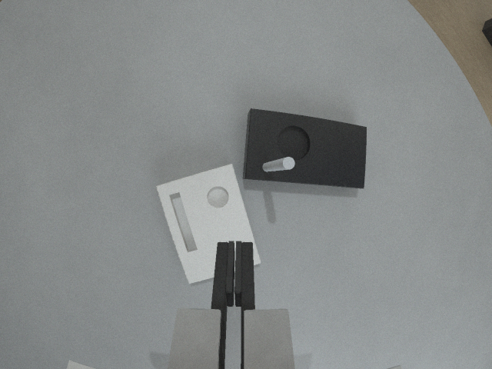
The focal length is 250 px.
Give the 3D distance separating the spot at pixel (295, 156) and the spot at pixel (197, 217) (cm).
~7 cm

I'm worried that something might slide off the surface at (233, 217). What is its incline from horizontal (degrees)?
~0°

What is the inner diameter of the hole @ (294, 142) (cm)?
~2 cm

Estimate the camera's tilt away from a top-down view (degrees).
~7°

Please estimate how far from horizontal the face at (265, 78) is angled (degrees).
~0°

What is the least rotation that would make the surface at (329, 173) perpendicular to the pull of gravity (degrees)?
~0°

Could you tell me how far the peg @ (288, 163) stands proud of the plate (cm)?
~4 cm

